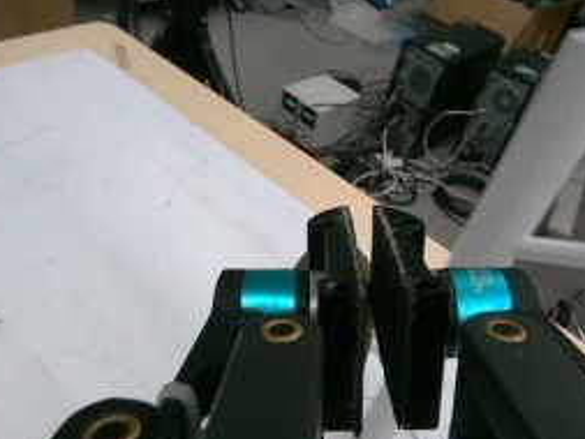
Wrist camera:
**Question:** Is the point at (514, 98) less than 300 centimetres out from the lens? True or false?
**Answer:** true

